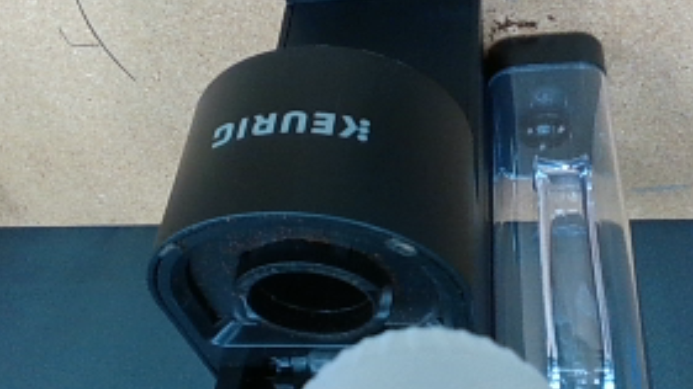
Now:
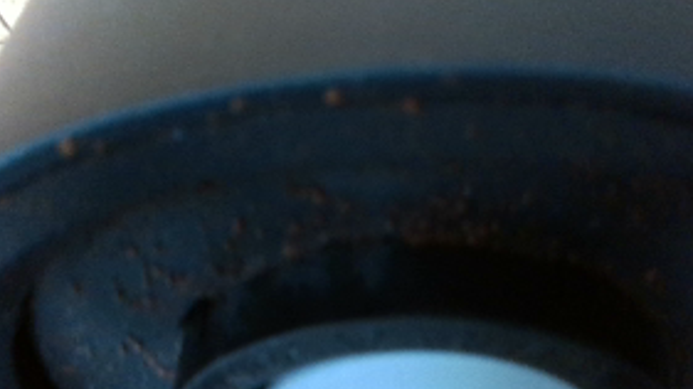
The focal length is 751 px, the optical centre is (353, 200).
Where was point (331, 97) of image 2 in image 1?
[285, 217]
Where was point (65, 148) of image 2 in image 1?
[227, 220]
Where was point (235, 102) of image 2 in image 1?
[265, 216]
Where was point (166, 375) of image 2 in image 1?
[230, 273]
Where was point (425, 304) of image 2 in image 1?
[310, 258]
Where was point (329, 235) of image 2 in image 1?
[286, 237]
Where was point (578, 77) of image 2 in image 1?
[334, 218]
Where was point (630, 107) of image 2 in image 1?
[345, 224]
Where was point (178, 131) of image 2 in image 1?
[252, 219]
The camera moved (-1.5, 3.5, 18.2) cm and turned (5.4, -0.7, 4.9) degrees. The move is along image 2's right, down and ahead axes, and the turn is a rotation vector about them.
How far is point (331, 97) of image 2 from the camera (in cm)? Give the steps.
In image 1: (285, 217)
Lens distortion: small
With the camera's turn undone = (285, 217) rotated by (-5.4, 0.7, -4.9) degrees = (299, 293)
Shift in y = 293 − 97 = 196 px
Pixels from centre = 293 − 200 = 93 px
Depth = (focal length × move down − pixels from centre × move ahead) ÷ shift = (751 × 3.5 − 93 × 18.2) ÷ 196 = (2628.5 − 1692.6) ÷ 196 = 935.9 ÷ 196 = 4.8 cm
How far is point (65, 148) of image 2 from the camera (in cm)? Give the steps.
In image 1: (227, 220)
Lens distortion: small
With the camera's turn undone = (227, 220) rotated by (-5.4, 0.7, -4.9) degrees = (241, 301)
Shift in x = 241 − 65 = 176 px
Pixels from centre = 241 − 353 = -112 px
Depth = (focal length × move right − pixels from centre × move ahead) ÷ shift = (751 × (-1.5) − (-112) × 18.2) ÷ 176 = (-1126.5 − (-2038.4)) ÷ 176 = 911.9 ÷ 176 = 5.2 cm
